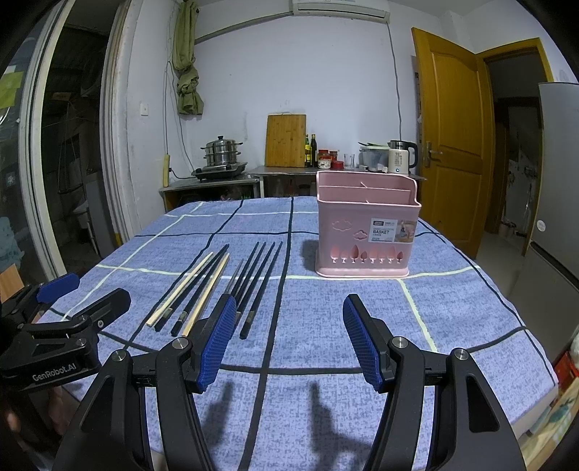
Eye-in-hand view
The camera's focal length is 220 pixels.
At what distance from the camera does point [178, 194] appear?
Approximately 1512 millimetres

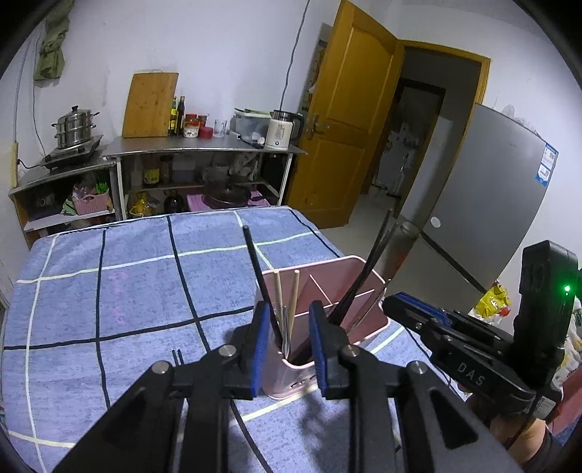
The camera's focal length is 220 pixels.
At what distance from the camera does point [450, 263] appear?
Approximately 896 millimetres

